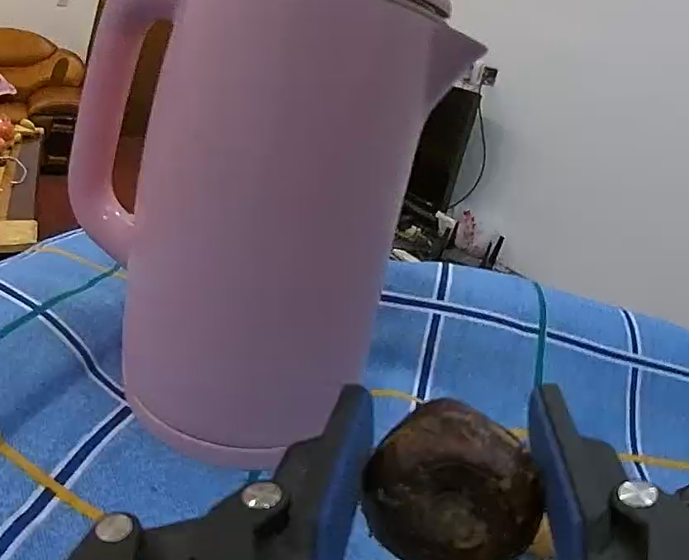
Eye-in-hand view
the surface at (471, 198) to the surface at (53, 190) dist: 222 cm.
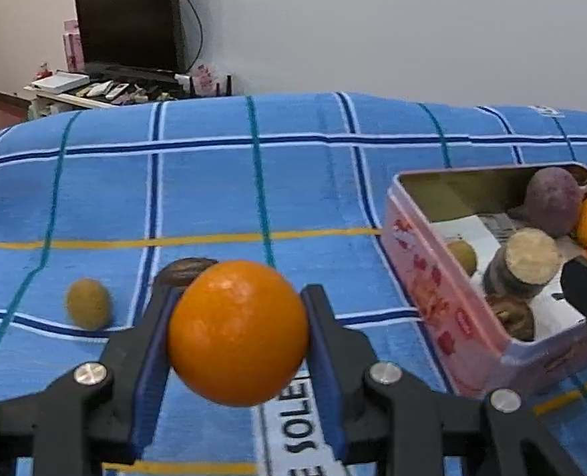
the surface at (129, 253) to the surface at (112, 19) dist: 183 cm.
